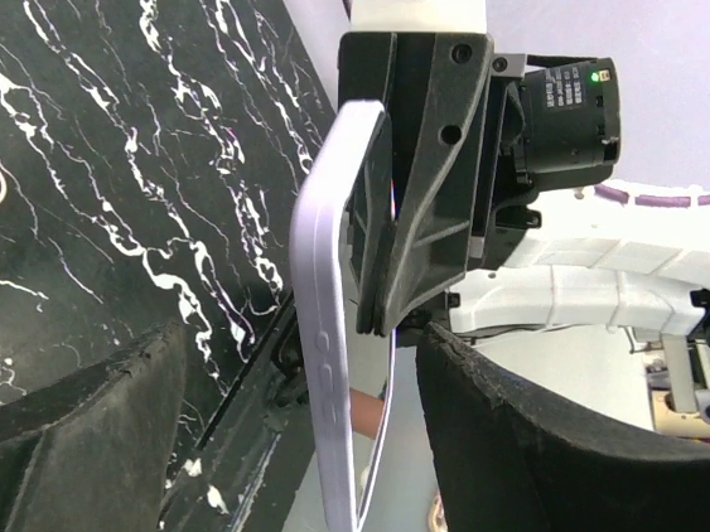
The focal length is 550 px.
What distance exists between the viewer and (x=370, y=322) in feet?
0.602

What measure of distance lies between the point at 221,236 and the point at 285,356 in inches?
5.04

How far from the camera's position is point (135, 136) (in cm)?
39.6

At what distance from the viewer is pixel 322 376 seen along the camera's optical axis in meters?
0.147

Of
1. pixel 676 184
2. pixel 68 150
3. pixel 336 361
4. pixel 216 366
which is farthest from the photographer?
pixel 676 184

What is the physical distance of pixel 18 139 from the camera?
12.29 inches

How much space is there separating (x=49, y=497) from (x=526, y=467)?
6.3cm

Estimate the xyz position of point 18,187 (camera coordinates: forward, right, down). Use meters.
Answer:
(0.307, -0.201, -0.047)

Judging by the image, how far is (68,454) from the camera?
0.071m

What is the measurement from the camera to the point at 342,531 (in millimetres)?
199

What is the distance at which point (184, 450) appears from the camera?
1.271 ft

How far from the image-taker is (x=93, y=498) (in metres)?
0.081

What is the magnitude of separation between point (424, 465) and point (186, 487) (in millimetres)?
436

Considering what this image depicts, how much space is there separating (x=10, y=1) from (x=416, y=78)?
0.908 feet

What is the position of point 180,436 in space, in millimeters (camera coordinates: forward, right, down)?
(386, -127, 124)

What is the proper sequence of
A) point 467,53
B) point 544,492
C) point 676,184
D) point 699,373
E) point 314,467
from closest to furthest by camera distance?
point 544,492, point 467,53, point 314,467, point 676,184, point 699,373

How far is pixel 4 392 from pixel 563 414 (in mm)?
300

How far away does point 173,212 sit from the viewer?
0.417 m

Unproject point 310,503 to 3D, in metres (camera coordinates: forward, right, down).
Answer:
(0.507, -0.042, 0.222)

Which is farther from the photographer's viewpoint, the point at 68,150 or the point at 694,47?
the point at 694,47

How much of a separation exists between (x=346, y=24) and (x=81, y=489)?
0.681 meters

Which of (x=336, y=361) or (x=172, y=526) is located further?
(x=172, y=526)

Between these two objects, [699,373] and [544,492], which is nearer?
[544,492]
